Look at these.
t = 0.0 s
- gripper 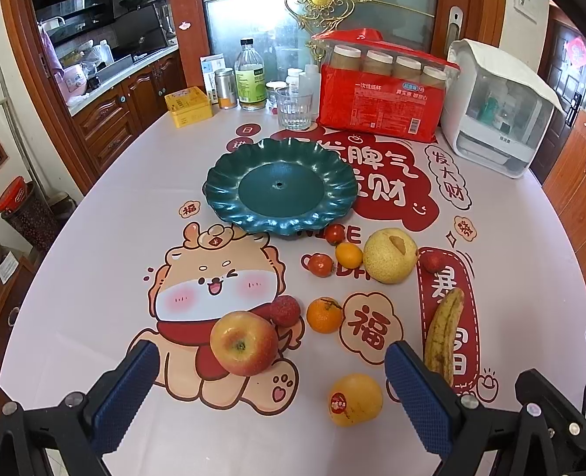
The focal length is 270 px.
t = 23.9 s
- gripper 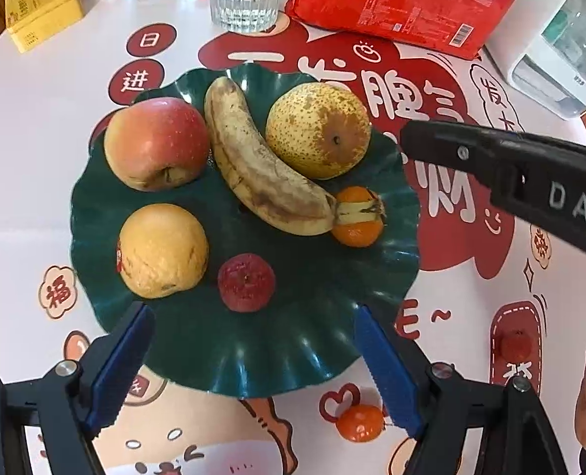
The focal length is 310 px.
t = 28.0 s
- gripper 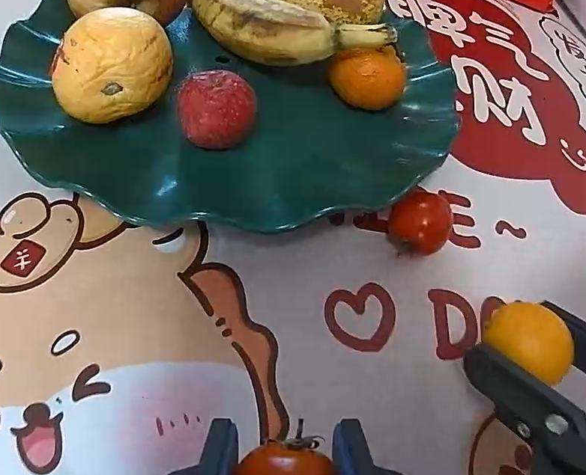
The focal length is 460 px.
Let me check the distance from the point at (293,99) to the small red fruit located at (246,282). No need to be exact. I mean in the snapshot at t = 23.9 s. 114 millimetres
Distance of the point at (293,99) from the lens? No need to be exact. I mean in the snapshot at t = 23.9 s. 177 millimetres
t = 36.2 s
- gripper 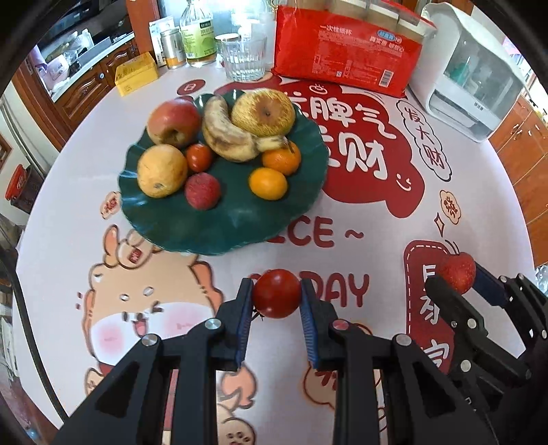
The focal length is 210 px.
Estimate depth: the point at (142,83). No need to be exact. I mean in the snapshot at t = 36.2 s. 320 millimetres
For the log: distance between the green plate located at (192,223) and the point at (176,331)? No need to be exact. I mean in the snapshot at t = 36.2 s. 104 millimetres
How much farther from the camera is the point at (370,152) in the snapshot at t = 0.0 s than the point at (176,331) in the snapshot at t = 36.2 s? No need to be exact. 362 millimetres
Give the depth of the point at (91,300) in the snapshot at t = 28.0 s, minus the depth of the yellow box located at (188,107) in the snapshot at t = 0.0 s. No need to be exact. -418 millimetres
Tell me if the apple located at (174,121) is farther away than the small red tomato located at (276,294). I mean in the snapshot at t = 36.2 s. yes
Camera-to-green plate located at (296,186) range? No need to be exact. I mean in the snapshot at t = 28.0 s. 187 millimetres
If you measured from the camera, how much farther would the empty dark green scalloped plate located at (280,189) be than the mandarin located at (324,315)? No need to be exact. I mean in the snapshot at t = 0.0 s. 156 millimetres
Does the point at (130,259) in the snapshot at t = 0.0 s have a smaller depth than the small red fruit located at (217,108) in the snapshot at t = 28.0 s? no
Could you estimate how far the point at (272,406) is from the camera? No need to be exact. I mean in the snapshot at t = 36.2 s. 140 millimetres
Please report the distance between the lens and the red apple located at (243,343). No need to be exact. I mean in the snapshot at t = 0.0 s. 231 millimetres
